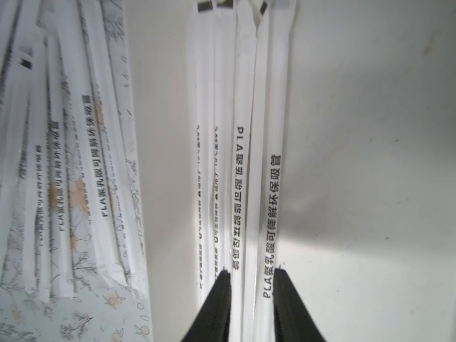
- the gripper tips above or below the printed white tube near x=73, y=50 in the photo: below
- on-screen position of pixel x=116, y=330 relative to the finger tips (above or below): below
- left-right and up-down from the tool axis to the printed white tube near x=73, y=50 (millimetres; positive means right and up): (-139, 99)
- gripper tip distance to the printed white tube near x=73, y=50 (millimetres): 202
